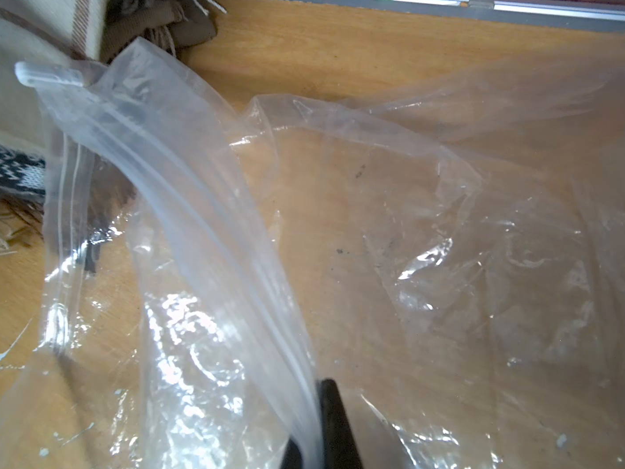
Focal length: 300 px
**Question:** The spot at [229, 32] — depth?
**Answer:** The z-distance from the camera to the spot at [229, 32] is 34.8 centimeters.

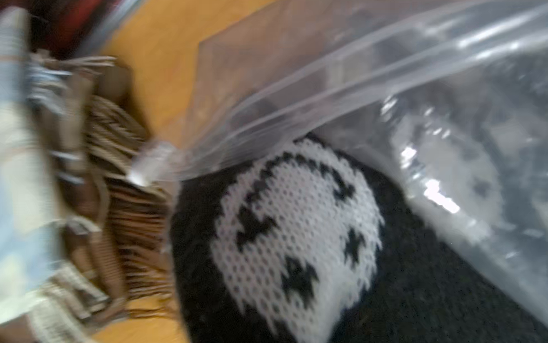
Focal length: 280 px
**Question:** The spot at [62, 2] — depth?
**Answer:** The z-distance from the camera to the spot at [62, 2] is 35.9 centimeters.

